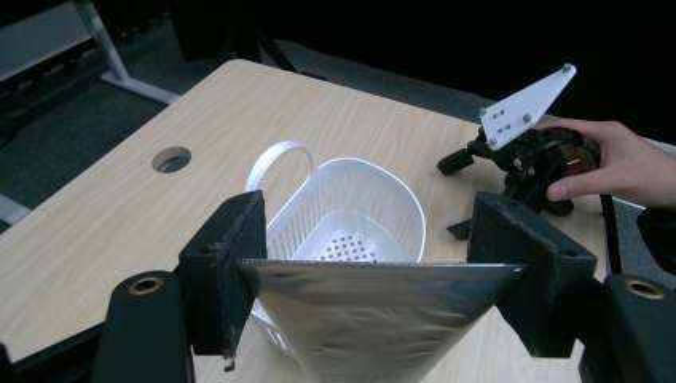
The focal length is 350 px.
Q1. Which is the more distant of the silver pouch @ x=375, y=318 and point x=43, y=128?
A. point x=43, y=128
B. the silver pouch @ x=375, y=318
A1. A

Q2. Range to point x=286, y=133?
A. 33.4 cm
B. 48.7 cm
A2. B

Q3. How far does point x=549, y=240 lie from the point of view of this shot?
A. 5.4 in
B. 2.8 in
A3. B

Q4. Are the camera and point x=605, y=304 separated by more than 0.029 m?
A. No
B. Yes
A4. B

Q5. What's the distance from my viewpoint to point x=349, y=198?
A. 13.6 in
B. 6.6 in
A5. A

